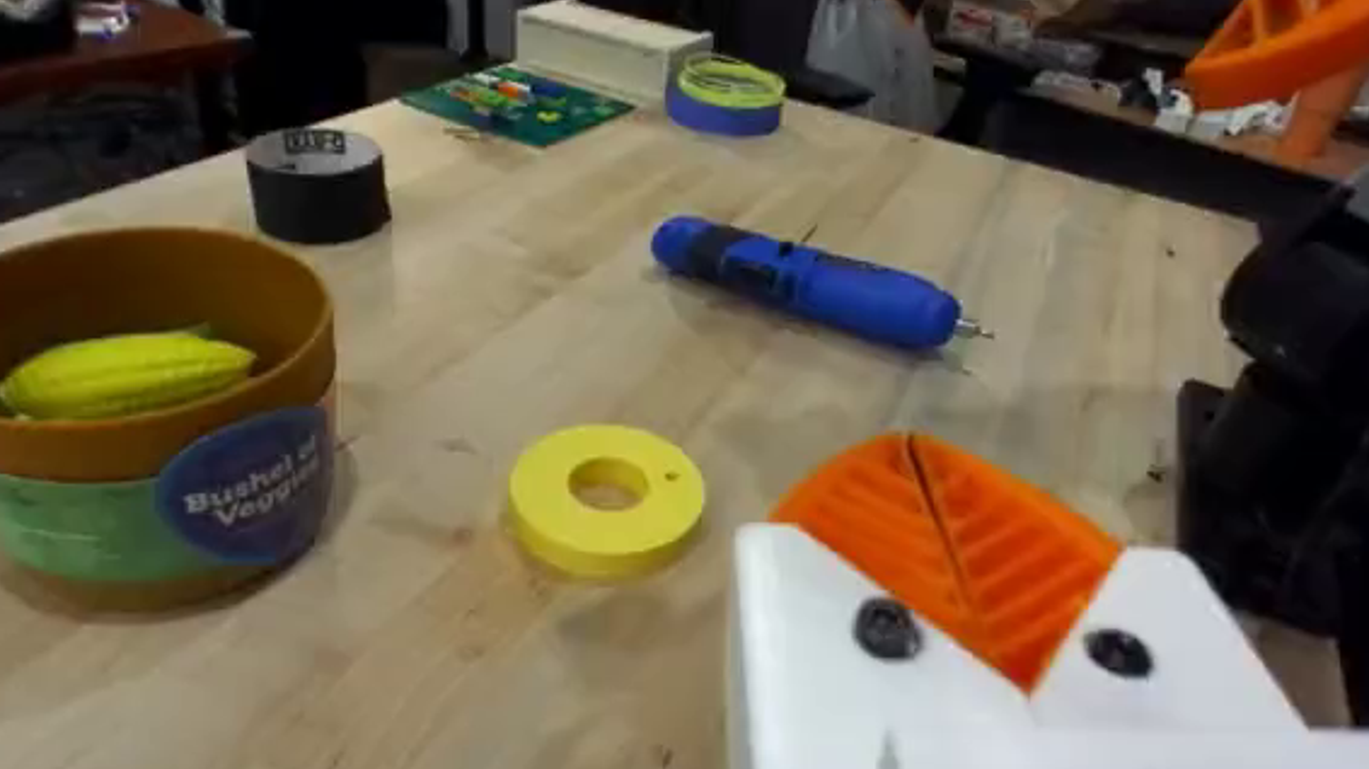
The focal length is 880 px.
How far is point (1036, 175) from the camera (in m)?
0.883
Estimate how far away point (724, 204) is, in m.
0.720
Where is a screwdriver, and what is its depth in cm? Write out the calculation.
Pixel: (811, 281)
Opposite edges: (650, 239), (964, 328)
Apparent size = sqrt((964 - 650)^2 + (328 - 239)^2) = 326 px
True size: about 21.3 cm
Depth = focal length * true size / apparent size = 880 * 21.3 / 326 = 57.5 cm
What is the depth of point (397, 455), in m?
0.422
